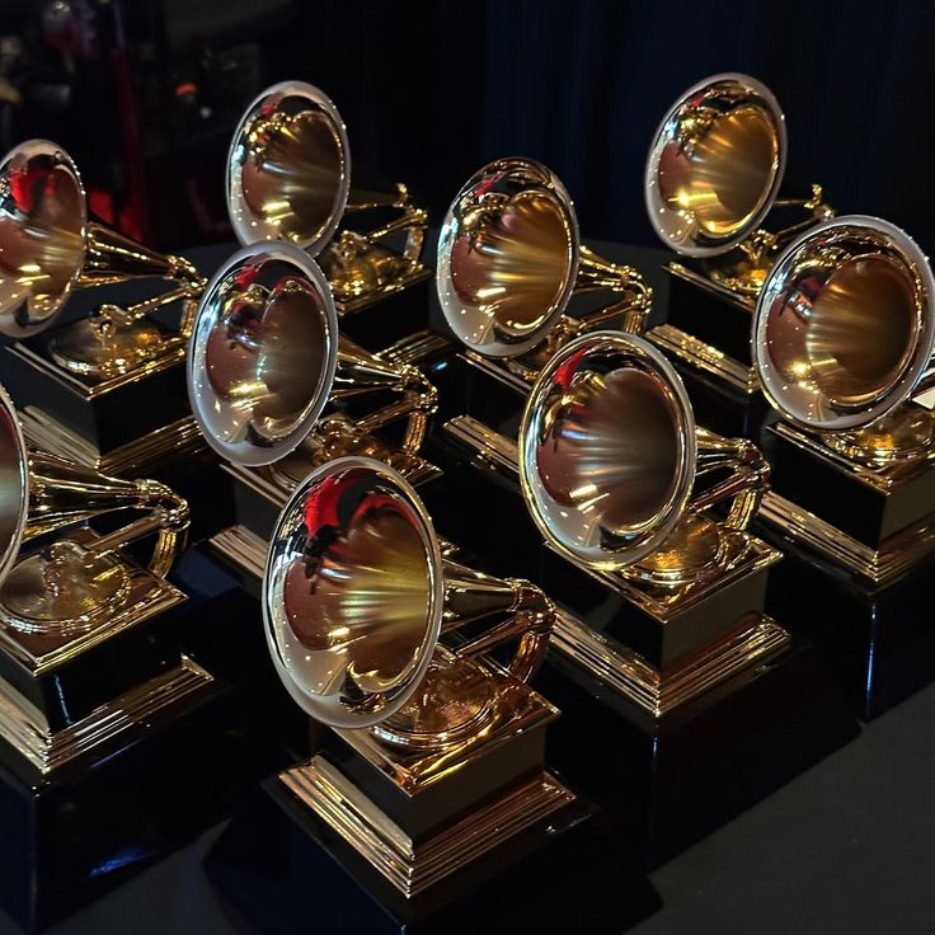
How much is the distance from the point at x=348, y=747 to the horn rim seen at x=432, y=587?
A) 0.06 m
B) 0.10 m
B
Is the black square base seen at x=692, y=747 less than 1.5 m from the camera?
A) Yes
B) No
A
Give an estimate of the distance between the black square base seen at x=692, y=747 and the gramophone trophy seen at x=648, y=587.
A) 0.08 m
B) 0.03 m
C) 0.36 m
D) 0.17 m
A
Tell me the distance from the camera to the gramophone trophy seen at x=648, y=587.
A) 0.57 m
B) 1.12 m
B
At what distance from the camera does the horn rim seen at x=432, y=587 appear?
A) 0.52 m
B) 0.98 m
B
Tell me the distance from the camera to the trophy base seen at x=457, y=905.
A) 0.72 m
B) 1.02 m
B
